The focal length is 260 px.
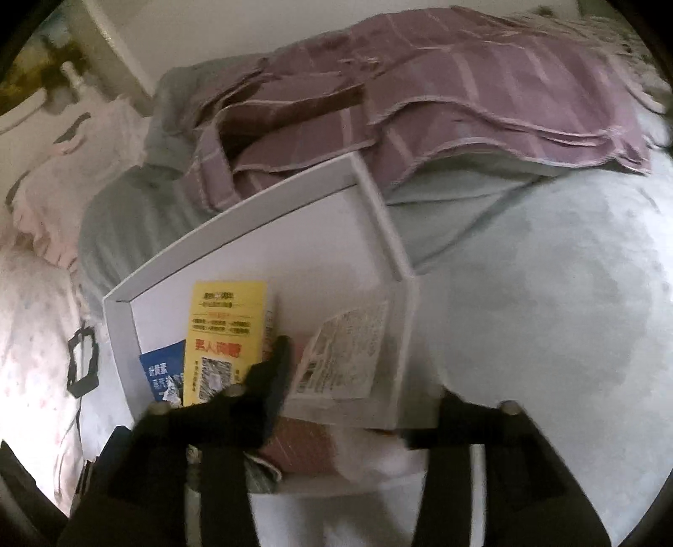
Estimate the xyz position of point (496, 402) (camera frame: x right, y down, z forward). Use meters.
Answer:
(0.114, 0.087, 0.139)

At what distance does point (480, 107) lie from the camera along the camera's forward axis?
124mm

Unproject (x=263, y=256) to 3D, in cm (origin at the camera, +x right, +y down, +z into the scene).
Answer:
(-5.1, -1.6, 18.2)

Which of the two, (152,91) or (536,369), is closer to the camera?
(536,369)

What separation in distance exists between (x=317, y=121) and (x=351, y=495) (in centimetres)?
29.4

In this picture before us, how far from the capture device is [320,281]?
0.171m

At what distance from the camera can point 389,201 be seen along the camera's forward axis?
0.553 ft

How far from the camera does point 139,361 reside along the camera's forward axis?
0.200 metres

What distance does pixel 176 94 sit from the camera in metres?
0.386

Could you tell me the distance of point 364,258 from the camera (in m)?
0.167

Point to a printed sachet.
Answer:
(343, 351)

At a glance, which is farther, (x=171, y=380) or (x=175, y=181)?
(x=175, y=181)

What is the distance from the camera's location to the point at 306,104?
0.191 m

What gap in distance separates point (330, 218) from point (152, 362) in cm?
21.5

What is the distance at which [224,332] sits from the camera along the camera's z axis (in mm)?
156

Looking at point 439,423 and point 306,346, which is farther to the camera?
point 306,346

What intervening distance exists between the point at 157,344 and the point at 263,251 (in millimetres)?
144

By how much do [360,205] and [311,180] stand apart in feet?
0.127
